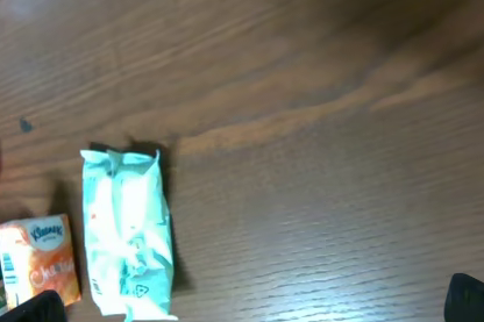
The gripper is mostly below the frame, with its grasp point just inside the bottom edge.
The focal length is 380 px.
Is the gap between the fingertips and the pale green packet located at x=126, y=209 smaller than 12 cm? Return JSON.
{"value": false}

